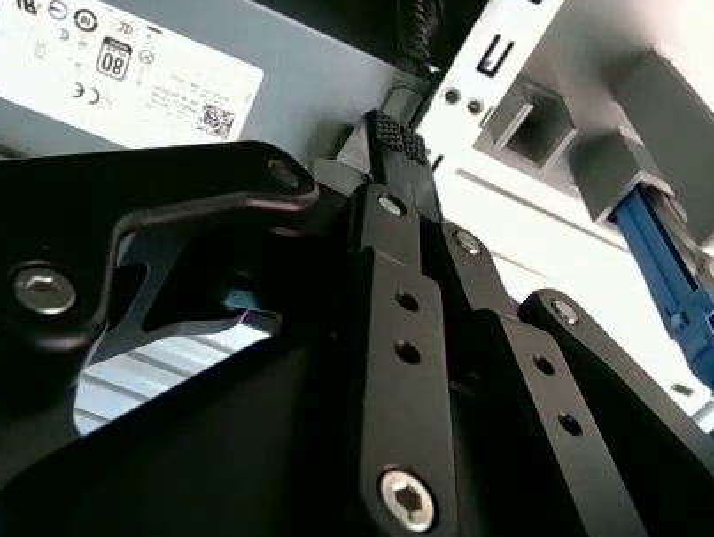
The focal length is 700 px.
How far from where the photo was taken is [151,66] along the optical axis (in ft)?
0.661

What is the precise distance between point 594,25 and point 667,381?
271 millimetres

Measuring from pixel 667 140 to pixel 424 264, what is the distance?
0.224 meters

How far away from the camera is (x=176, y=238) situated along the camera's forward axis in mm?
96

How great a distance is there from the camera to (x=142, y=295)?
9.6 centimetres

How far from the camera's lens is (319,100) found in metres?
0.206

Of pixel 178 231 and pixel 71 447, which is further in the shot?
pixel 178 231

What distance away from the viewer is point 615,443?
10.4 cm

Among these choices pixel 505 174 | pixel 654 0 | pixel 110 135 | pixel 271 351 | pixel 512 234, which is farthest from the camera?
pixel 512 234

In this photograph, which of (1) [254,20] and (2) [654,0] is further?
(2) [654,0]

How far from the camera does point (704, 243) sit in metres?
0.250

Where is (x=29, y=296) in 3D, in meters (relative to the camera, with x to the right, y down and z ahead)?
(-0.033, 0.003, 0.070)

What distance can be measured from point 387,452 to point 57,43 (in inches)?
7.01

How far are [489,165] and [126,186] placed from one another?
32.6 centimetres

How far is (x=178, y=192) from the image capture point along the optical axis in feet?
0.317

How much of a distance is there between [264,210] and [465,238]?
4.1 centimetres

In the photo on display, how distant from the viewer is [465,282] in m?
0.114

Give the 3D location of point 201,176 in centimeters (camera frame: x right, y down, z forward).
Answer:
(-2.3, -1.4, 10.2)

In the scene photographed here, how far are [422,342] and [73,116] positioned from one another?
167mm

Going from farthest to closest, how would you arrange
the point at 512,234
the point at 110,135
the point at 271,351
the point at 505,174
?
the point at 512,234
the point at 505,174
the point at 110,135
the point at 271,351

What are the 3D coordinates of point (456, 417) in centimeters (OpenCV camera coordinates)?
(1.2, 1.9, 9.0)

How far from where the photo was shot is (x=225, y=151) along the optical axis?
0.111 meters

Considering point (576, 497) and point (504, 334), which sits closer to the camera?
point (576, 497)
